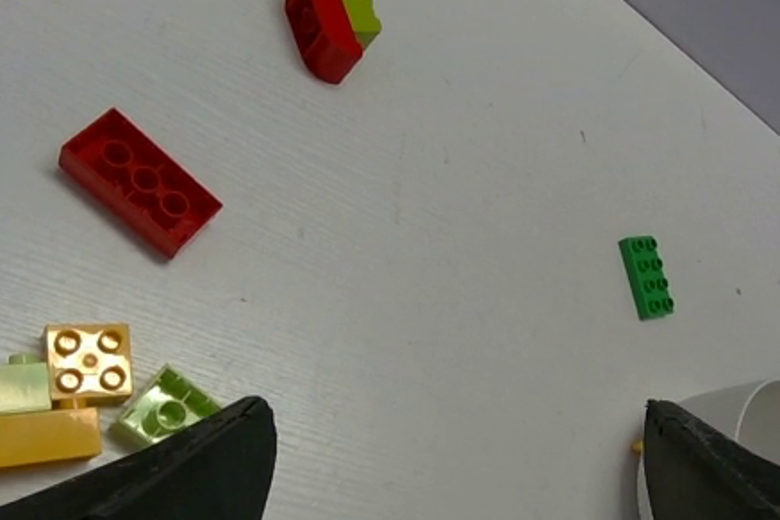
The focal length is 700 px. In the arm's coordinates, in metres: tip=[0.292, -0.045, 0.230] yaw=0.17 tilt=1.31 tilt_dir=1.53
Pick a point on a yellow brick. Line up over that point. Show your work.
Yellow brick: pixel (43, 436)
Spot straight below the gripper: (174, 505)
Error right in the image ≈ -0.059 m
Error up in the image ≈ 0.019 m
Image right, in the arm's axes = (cos(yaw), sin(yaw)) = (cos(0.17), sin(0.17)) = (0.986, 0.169)
Image up, in the arm's axes = (-sin(yaw), cos(yaw)) = (-0.169, 0.986)
Move = error right × image right + error up × image up = -0.059 × (0.986, 0.169) + 0.019 × (-0.169, 0.986) = (-0.061, 0.009) m
Goal = tip + move = (0.292, -0.045) + (-0.061, 0.009) = (0.231, -0.036) m
Length of the move = √((-0.061)² + 0.009²) = 0.062 m
Lined up already (within 0.02 m)? 0.062 ≥ 0.02, so no
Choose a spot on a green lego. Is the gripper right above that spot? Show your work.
Green lego: pixel (639, 251)
Spot straight below the gripper: (174, 505)
Error right in the image ≈ 0.304 m
Error up in the image ≈ 0.213 m
Image right, in the arm's axes = (cos(yaw), sin(yaw)) = (cos(0.17), sin(0.17)) = (0.986, 0.169)
Image up, in the arm's axes = (-sin(yaw), cos(yaw)) = (-0.169, 0.986)
Move = error right × image right + error up × image up = 0.304 × (0.986, 0.169) + 0.213 × (-0.169, 0.986) = (0.264, 0.261) m
Goal = tip + move = (0.292, -0.045) + (0.264, 0.261) = (0.556, 0.216) m
Length of the move = √(0.264² + 0.261²) = 0.371 m
Lined up (within 0.02 m)? 0.371 ≥ 0.02, so no
